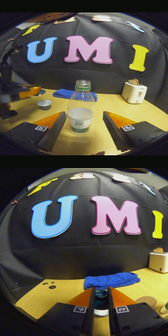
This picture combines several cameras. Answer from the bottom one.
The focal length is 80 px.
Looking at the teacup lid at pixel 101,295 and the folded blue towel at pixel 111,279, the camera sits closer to the teacup lid.
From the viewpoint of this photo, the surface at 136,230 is 16.2 inches away.
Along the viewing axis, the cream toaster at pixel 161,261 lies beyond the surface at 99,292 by 8.2 inches.
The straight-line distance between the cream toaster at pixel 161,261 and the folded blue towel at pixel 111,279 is 16.4 inches.
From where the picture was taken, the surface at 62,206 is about 14.8 inches away.
